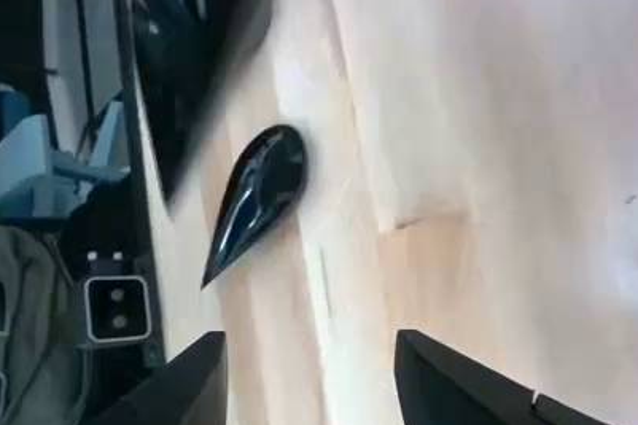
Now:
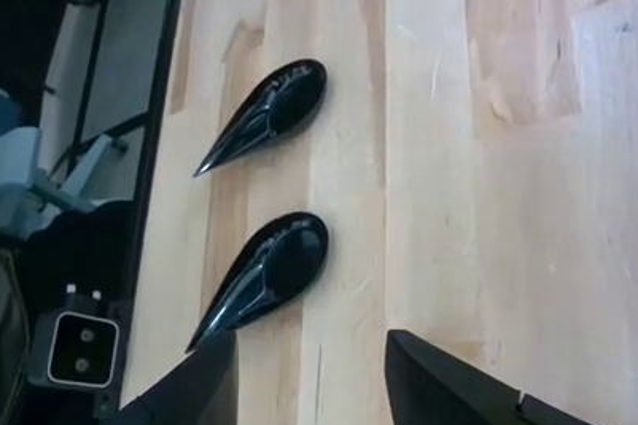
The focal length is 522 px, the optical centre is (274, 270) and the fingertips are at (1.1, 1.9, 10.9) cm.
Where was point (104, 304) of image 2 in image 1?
[128, 263]
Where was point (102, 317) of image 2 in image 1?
[128, 275]
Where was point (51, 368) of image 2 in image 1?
[92, 331]
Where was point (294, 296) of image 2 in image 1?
[286, 208]
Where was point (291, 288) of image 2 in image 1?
[283, 201]
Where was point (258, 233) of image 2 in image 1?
[242, 155]
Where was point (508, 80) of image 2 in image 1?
out of view
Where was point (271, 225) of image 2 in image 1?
[252, 145]
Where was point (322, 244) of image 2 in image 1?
[300, 154]
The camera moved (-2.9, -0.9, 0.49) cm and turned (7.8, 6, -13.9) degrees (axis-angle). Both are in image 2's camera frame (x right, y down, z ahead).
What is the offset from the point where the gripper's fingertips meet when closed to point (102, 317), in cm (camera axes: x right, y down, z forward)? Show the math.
Match in image 1: (128, 275)
Lens distortion: small
With the camera's turn undone = (128, 275) rotated by (-7.8, -6, 13.9) degrees = (61, 304)
Parallax in x = 61 - 102 = -41 px
Pixels from centre = 61 - 274 = -213 px
Depth = (focal length · move right - pixels from centre · move ahead) / parallax = (522 · (-2.9) - (-213) · 0.49) / (-41) = (-1513.8 - (-104.37)) / (-41) = -1409.43 / (-41) = 34.4 cm
Right of the camera = (x - centre x) · depth / focal length = (102 - 274) · 34.4 / 522 = -11.3 cm
Down from the camera = (y - centre y) · depth / focal length = (317 - 270) · 34.4 / 522 = 3.1 cm
Offset = (right, down, depth) - fingertips = (-11.3, 3.1, 34.4) - (1.1, 1.9, 10.9) = (-12.4, 1.2, 23.5) cm
Between the fingers? no
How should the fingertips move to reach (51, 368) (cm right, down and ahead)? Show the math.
Match in image 1: (92, 331)
Lens distortion: small
With the camera's turn undone = (92, 331) rotated by (-7.8, -6, 13.9) degrees = (5, 352)
Parallax in x = 5 - 51 = -46 px
Pixels from centre = 5 - 274 = -269 px
Depth = (focal length · move right - pixels from centre · move ahead) / parallax = (522 · (-2.9) - (-269) · 0.49) / (-46) = (-1513.8 - (-131.81)) / (-46) = -1381.99 / (-46) = 30.0 cm
Right of the camera = (x - centre x) · depth / focal length = (51 - 274) · 30.0 / 522 = -12.8 cm
Down from the camera = (y - centre y) · depth / focal length = (368 - 270) · 30.0 / 522 = 5.6 cm
Offset = (right, down, depth) - fingertips = (-12.8, 5.6, 30.0) - (1.1, 1.9, 10.9) = (-13.9, 3.7, 19.1) cm
Between the fingers? no
